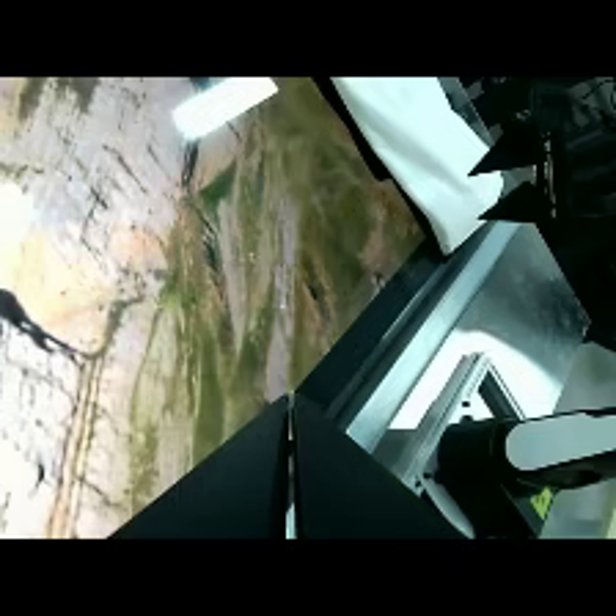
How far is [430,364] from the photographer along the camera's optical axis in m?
0.829

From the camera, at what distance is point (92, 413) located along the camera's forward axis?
1.704ft

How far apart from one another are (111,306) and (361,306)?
0.320 meters

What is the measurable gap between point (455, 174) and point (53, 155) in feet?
1.840

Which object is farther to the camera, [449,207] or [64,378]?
[449,207]

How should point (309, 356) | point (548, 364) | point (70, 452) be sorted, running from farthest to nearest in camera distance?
1. point (548, 364)
2. point (309, 356)
3. point (70, 452)

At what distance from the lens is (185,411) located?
1.899 ft

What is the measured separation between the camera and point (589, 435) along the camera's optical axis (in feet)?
2.017

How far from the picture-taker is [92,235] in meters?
0.553

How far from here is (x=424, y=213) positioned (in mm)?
876

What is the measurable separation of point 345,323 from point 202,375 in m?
0.208

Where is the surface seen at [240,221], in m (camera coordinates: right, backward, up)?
(-0.047, -0.673, 0.099)

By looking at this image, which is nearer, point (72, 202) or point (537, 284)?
point (72, 202)

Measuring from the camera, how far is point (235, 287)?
64.9cm

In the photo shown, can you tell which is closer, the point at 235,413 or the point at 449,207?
the point at 235,413

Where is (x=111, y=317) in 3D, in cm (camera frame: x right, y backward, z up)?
(-14.6, -54.9, 0.1)

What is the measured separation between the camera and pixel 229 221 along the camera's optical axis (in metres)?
0.662

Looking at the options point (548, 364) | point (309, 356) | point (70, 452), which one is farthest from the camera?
point (548, 364)

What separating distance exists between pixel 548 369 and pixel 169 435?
685 millimetres

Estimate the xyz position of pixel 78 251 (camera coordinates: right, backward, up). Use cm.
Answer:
(-17.1, -54.1, 5.5)

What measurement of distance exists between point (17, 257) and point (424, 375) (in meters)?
0.502

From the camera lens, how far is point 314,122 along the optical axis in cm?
78.8

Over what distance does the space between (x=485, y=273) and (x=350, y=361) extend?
341 millimetres
